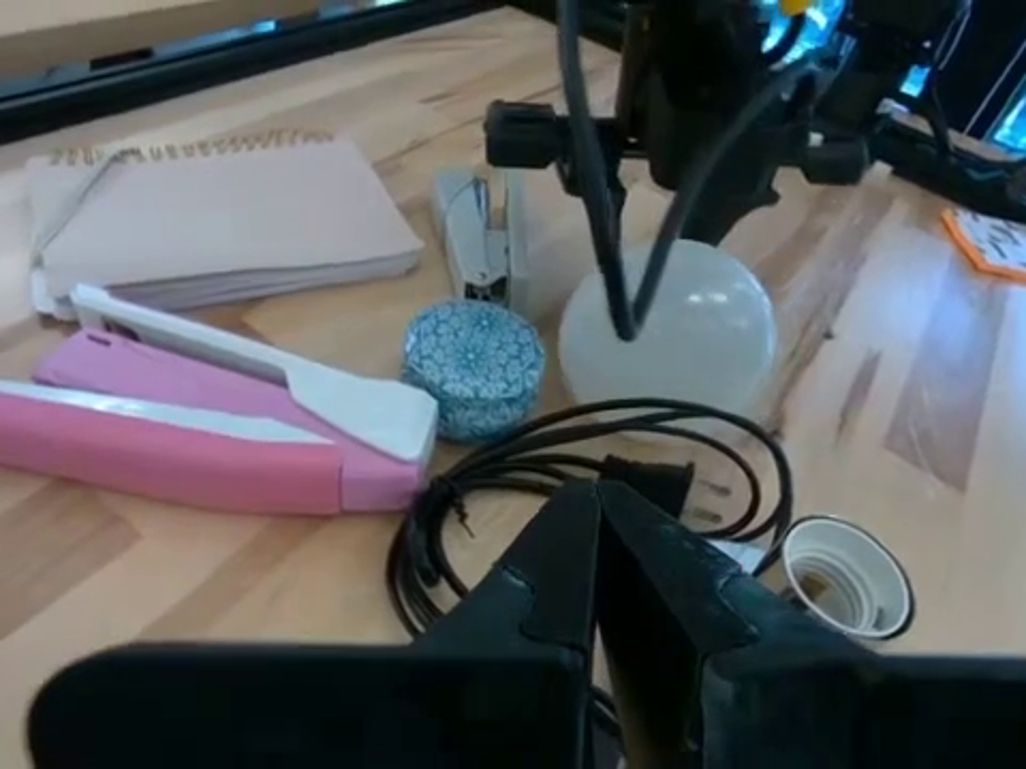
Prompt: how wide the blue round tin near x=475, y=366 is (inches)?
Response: 2.2

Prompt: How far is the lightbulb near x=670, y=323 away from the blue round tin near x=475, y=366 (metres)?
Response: 0.088

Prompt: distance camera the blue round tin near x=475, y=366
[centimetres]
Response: 28.1

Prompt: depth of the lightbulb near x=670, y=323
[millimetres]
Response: 302

